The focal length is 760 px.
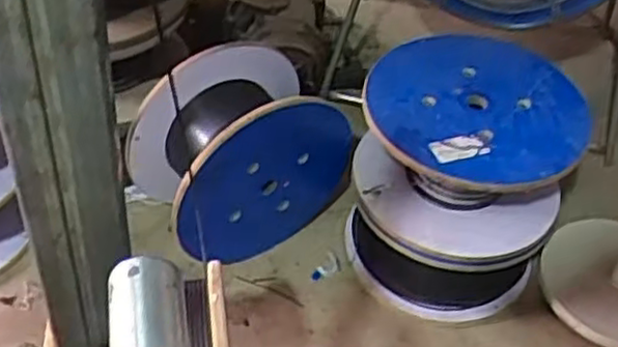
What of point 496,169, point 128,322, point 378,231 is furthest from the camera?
point 378,231

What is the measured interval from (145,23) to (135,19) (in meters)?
0.02

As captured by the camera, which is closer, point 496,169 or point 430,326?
point 496,169

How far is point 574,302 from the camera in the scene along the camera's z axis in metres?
1.59

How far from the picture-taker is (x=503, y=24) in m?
1.69

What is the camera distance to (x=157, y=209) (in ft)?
5.61

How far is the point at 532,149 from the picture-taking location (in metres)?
1.35

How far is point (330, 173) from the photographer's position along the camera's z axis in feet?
5.44

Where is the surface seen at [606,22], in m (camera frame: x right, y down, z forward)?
(0.837, -0.427, 2.153)

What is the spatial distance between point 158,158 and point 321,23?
0.77 m

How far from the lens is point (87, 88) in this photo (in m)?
0.31

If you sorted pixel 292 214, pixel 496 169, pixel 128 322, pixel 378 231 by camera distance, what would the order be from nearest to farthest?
pixel 128 322
pixel 496 169
pixel 378 231
pixel 292 214

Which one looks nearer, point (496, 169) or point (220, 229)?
point (496, 169)

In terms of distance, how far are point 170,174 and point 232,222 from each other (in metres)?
0.17

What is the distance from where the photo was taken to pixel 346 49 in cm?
205.5

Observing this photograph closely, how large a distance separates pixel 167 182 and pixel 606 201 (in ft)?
3.59

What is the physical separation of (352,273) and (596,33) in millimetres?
1051

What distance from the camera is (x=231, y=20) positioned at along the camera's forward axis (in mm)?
1867

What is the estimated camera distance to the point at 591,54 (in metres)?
2.10

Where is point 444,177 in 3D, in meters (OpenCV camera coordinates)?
(0.230, 0.007, 1.295)

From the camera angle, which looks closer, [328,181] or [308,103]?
[308,103]

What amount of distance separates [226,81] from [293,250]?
0.42 metres

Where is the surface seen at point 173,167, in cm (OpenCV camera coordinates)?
(-28.0, -1.3, 156.2)
